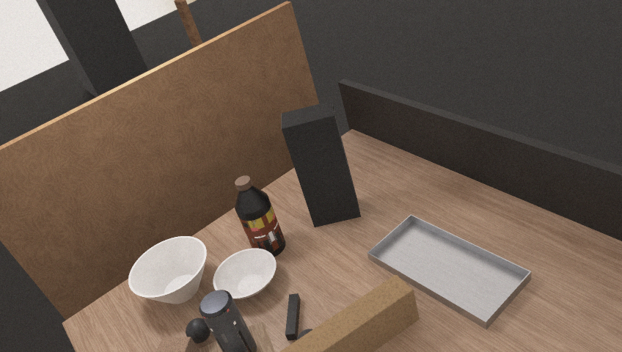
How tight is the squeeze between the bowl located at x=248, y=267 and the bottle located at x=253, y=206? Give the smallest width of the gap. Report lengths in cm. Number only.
0.6
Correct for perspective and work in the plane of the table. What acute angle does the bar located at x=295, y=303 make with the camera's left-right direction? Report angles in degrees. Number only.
87
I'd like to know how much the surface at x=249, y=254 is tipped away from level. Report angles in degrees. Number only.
54
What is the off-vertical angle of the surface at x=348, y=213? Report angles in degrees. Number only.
0
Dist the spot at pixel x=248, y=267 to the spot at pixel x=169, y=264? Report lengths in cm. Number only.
16.6
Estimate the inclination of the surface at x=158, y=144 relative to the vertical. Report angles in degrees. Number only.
0
